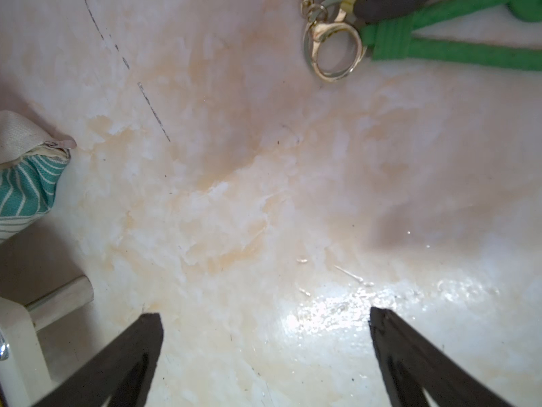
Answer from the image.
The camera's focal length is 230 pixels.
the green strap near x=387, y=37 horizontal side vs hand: right
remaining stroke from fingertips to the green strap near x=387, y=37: 5.1 centimetres
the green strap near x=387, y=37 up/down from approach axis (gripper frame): up: 10.2 centimetres
